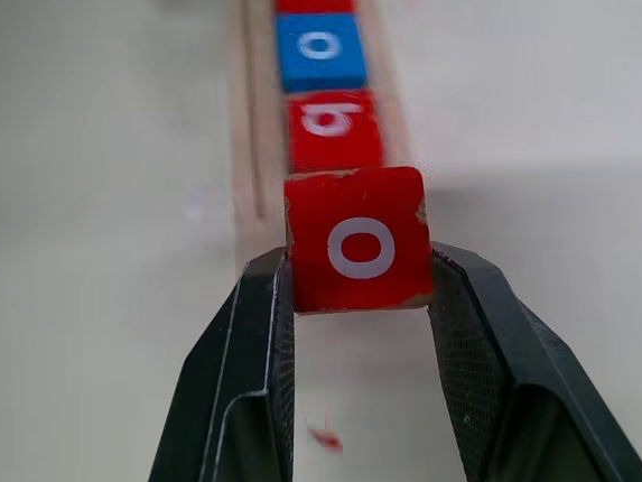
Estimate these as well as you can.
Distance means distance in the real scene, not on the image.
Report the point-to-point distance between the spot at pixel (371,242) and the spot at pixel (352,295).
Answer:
Approximately 1.2 cm.
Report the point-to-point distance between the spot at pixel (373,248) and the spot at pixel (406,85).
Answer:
Approximately 9.9 cm.
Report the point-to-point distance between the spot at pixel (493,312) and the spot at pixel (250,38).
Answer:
Approximately 14.3 cm.
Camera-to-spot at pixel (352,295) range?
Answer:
Approximately 9.4 cm.
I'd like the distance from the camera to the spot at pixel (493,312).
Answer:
Approximately 6.8 cm.
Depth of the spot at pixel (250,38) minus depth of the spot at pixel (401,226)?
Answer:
Approximately 7.1 cm.
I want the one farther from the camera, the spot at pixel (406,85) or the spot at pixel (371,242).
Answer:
The spot at pixel (406,85).
